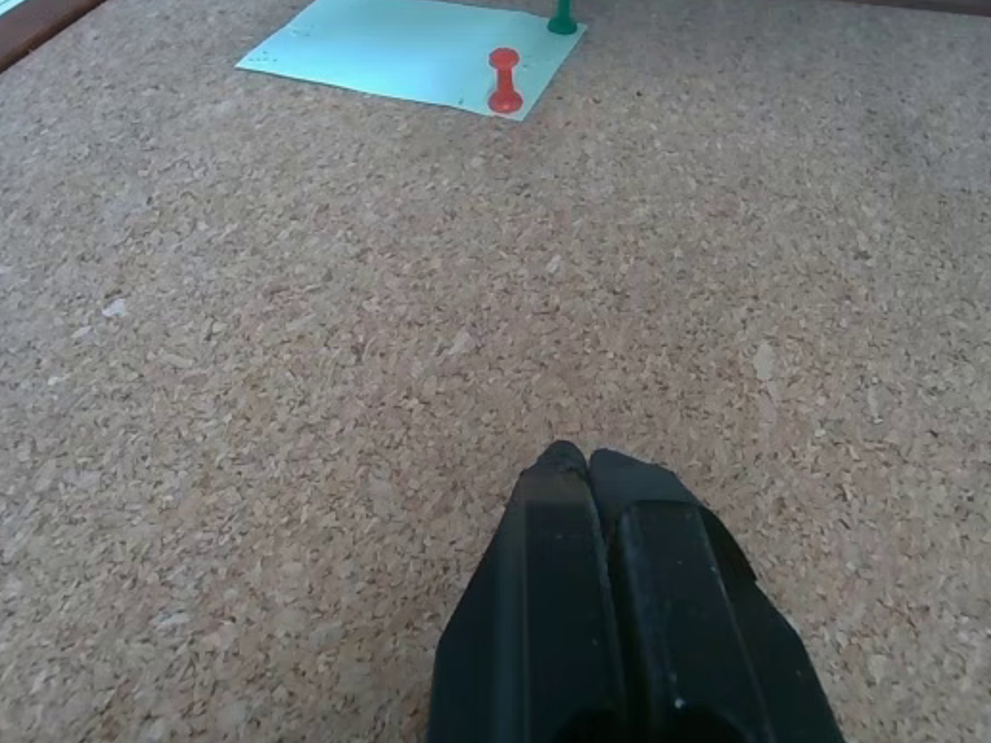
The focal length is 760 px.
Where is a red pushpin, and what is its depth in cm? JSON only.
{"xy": [503, 79], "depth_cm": 16.7}
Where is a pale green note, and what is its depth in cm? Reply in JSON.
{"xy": [413, 56], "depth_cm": 18.8}
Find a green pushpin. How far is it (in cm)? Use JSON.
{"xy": [566, 0], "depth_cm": 19.1}
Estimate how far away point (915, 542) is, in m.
0.10
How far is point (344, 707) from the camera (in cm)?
8.9
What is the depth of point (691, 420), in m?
0.12
